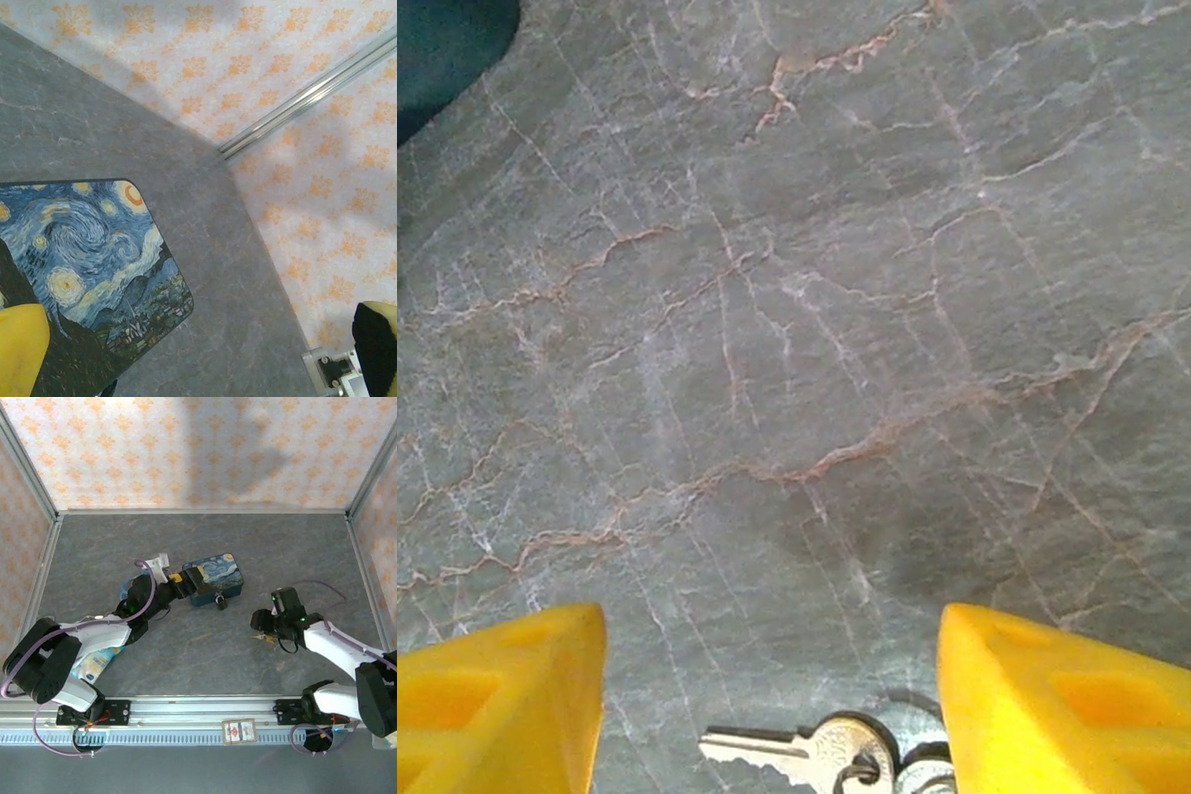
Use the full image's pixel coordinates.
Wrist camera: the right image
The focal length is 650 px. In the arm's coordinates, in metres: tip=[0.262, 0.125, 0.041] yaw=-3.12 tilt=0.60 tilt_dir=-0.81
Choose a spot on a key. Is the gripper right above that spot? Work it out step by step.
Key: at (806, 752)
Spot straight below the gripper: (835, 581)
Error right in the picture ≈ -0.006 m
Error up in the picture ≈ -0.033 m
Picture right, in the arm's axes = (cos(yaw), sin(yaw)) = (cos(-3.12), sin(-3.12)) = (-1.000, -0.022)
Picture up, in the arm's axes = (-sin(yaw), cos(yaw)) = (0.022, -1.000)
Move = error right × picture right + error up × picture up = -0.006 × (-1.000, -0.022) + (-0.033) × (0.022, -1.000) = (0.005, 0.033) m
Goal = tip + move = (0.262, 0.125) + (0.005, 0.033) = (0.267, 0.158) m
Length of the move = √(0.005² + 0.033²) = 0.033 m
Lined up (within 0.02 m)? 0.033 ≥ 0.02, so no
